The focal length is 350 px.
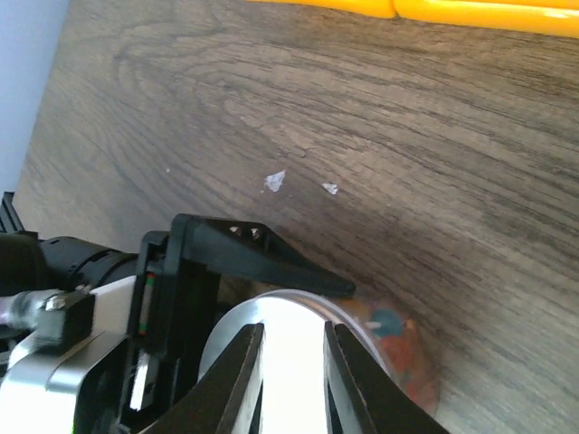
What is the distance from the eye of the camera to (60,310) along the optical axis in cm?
11.5

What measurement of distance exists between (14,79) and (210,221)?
587 millimetres

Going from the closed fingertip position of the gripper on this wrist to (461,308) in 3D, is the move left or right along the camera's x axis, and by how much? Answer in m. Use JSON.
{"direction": "right", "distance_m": 0.075}

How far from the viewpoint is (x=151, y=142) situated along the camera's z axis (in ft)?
1.07

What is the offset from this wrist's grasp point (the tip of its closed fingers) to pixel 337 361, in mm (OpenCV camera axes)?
(9, -4, -21)

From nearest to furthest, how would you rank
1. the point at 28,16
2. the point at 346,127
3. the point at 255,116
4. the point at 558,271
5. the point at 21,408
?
the point at 21,408 < the point at 558,271 < the point at 346,127 < the point at 255,116 < the point at 28,16

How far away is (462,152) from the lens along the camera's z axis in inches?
6.29

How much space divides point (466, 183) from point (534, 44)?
0.06 metres

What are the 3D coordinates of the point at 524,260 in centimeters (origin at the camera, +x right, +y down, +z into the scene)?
(9.6, 1.8, 14.1)

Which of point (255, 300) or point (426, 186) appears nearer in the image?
point (255, 300)

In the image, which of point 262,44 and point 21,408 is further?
point 262,44

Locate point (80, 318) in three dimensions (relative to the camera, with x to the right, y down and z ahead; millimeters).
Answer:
(-75, 37, 126)

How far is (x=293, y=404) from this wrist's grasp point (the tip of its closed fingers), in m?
0.04

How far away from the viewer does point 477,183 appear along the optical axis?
0.508ft

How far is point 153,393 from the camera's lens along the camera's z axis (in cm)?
18.1

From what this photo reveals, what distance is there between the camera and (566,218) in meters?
0.13

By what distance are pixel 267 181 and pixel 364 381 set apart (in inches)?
7.06

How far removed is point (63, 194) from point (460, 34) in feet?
1.52

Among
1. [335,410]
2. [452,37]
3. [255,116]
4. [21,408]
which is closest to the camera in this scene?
[335,410]

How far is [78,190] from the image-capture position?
0.42 m

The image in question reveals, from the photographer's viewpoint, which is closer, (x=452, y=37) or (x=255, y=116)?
(x=452, y=37)

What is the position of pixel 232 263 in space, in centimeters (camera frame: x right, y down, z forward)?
(-2.5, 2.1, 16.0)

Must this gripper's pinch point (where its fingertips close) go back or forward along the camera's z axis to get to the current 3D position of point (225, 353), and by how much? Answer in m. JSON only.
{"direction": "back", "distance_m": 0.021}

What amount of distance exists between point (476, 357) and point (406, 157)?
0.10 metres

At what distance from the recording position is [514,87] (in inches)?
5.89

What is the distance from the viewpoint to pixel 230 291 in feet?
0.79

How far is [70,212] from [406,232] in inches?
16.15
